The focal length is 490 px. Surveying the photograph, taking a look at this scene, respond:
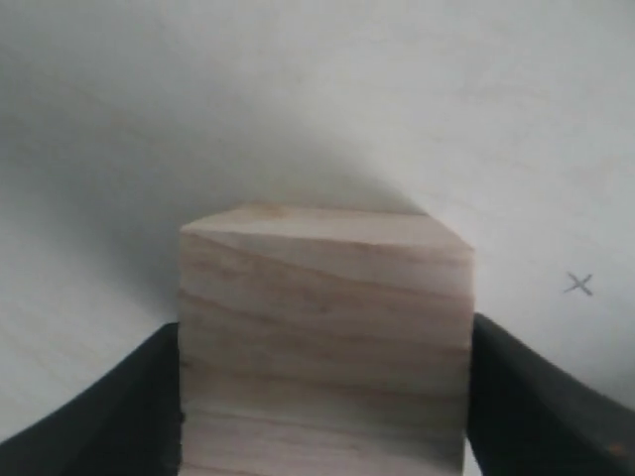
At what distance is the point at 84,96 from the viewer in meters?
0.167

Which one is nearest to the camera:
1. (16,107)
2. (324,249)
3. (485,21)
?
(324,249)

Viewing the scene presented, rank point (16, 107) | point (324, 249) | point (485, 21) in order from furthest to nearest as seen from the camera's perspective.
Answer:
point (16, 107) > point (485, 21) > point (324, 249)

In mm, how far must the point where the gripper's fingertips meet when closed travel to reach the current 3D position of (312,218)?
37

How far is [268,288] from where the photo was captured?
0.335ft

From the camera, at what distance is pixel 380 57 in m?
0.155

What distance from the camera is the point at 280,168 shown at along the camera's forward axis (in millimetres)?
162

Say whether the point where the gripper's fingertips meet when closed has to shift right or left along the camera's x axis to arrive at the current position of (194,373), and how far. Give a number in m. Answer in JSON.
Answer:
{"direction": "left", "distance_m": 0.028}

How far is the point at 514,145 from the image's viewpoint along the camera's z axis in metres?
0.153

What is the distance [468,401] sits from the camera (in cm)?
10.8

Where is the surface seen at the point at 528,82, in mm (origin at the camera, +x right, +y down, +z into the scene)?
(65, -41, 150)

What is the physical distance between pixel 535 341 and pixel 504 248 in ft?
0.104

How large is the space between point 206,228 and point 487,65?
0.102 metres

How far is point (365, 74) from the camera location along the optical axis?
0.156 meters

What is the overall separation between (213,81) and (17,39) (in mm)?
70

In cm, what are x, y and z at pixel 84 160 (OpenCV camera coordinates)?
(-8.0, -2.0, 17.0)

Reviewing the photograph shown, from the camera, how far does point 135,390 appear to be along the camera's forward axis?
0.087 m

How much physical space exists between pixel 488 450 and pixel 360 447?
0.026m

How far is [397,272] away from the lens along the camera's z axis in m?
0.099

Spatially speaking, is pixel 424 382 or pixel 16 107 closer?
pixel 424 382

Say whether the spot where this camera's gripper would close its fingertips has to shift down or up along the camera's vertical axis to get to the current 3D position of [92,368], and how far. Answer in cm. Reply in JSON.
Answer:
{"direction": "down", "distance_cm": 2.0}

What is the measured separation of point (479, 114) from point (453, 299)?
0.077 meters

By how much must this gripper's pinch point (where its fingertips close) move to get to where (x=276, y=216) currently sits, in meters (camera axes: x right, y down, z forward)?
(-0.012, -0.034, 0.013)

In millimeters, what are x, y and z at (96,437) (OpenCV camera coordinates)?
(-32, 32, 72)

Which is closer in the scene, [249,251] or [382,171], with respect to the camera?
[249,251]

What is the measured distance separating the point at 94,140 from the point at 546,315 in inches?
6.30

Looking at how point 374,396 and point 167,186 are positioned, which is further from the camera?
point 167,186
